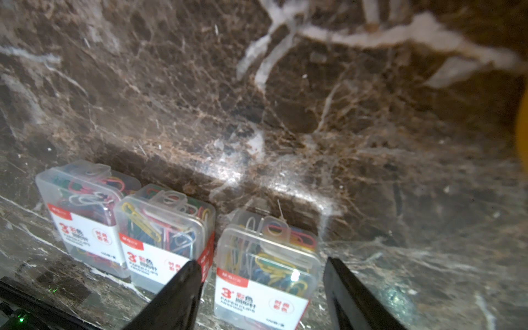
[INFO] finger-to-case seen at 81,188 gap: 113 mm
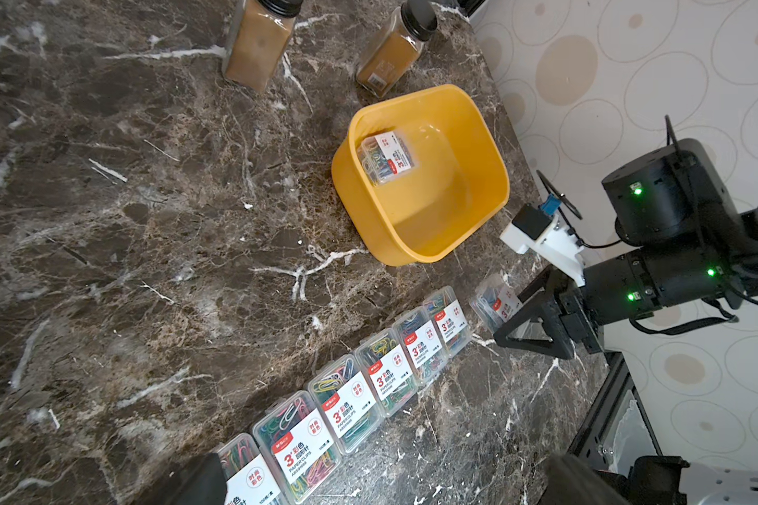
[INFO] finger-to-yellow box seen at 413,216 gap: 373 mm
